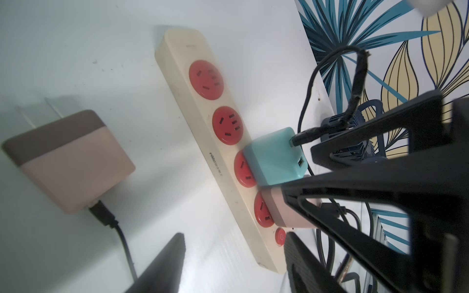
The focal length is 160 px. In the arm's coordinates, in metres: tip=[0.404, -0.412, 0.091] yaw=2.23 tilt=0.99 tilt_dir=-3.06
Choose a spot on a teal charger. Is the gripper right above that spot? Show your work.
Teal charger: at (277, 163)
Spot straight below the gripper: (184, 225)
Offset right in the image ≈ 0.050 m
Offset up in the image ≈ 0.048 m
Image right, in the arm's axes = (cos(yaw), sin(yaw)) = (cos(2.23), sin(2.23)) = (-0.612, 0.790)
Image up, in the arm's axes = (-sin(yaw), cos(yaw)) = (-0.790, -0.612)
Move = offset right × image right + offset up × image up = 0.050 × (-0.612, 0.790) + 0.048 × (-0.790, -0.612) = (-0.069, 0.010) m
Goal = tip + move = (0.404, -0.412) + (-0.069, 0.010) = (0.335, -0.402) m
Distance to move = √((-0.069)² + 0.010²) = 0.070 m
Lined up (within 0.02 m)? 0.070 ≥ 0.02, so no
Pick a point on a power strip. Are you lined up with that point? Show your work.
Power strip: at (184, 57)
Spot straight below the gripper: (184, 225)
Offset right in the image ≈ -0.026 m
Offset up in the image ≈ 0.134 m
Image right, in the arm's axes = (cos(yaw), sin(yaw)) = (cos(2.23), sin(2.23)) = (-0.612, 0.790)
Image up, in the arm's axes = (-sin(yaw), cos(yaw)) = (-0.790, -0.612)
Move = offset right × image right + offset up × image up = -0.026 × (-0.612, 0.790) + 0.134 × (-0.790, -0.612) = (-0.090, -0.103) m
Goal = tip + move = (0.404, -0.412) + (-0.090, -0.103) = (0.314, -0.515) m
Distance to move = √((-0.090)² + (-0.103)²) = 0.137 m
Lined up (within 0.02 m)? 0.137 ≥ 0.02, so no
